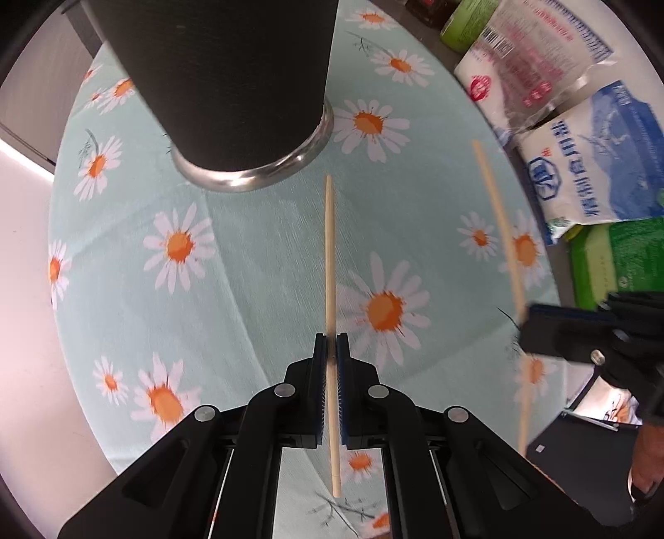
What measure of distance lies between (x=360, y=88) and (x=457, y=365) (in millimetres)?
222

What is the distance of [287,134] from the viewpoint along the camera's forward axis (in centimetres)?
12.5

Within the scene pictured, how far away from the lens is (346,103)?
162 mm

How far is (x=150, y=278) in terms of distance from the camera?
13.4cm

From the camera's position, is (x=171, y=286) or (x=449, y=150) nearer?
(x=171, y=286)

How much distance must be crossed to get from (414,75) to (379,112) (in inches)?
2.94

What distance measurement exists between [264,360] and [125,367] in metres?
0.106

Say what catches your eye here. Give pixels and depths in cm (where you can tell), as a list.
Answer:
- daisy tablecloth (249,257): 14.4 cm
- black cup (233,79): 6.9 cm
- clear packet (535,66)
- wooden chopstick (329,257): 14.9 cm

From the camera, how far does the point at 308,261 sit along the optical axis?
14.8 cm

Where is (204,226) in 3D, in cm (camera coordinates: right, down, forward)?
(-8.0, -3.2, 14.2)

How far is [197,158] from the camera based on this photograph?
0.400 ft

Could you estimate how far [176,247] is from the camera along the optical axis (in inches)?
5.46

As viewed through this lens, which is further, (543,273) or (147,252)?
(543,273)

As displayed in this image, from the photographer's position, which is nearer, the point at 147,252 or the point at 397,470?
the point at 397,470

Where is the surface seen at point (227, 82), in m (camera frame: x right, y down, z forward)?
(-0.040, -0.074, 0.070)

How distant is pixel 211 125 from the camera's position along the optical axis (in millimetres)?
93

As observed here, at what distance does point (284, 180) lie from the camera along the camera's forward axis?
5.94 inches

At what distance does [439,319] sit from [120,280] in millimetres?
216
